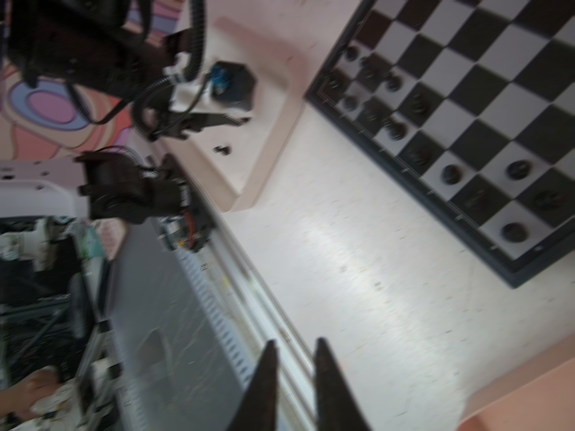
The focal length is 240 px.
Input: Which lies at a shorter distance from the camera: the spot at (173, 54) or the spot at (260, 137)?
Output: The spot at (173, 54)
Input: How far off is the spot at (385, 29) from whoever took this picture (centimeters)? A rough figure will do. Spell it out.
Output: Twenty-two centimetres
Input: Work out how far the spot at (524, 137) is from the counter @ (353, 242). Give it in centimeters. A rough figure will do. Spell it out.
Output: Fifteen centimetres
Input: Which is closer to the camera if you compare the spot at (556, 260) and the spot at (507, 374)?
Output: The spot at (556, 260)
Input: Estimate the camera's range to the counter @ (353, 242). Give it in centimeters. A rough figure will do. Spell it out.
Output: Twenty-six centimetres
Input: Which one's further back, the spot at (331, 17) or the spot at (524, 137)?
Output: The spot at (331, 17)
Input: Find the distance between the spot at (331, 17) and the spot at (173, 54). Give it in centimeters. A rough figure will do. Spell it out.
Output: Eighteen centimetres
